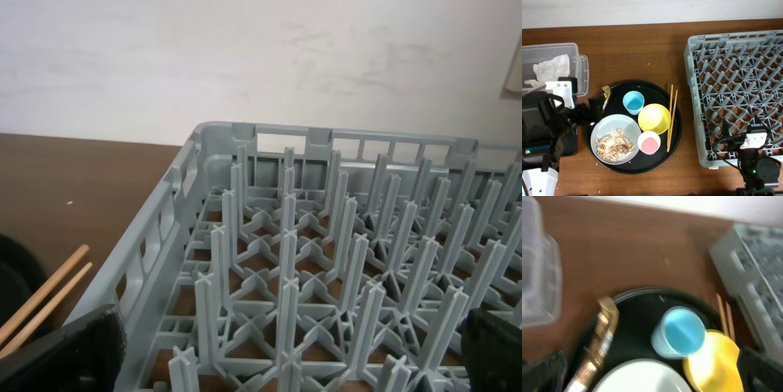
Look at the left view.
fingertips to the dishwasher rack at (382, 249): 30.2 centimeters
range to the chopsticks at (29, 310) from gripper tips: 26.8 centimeters
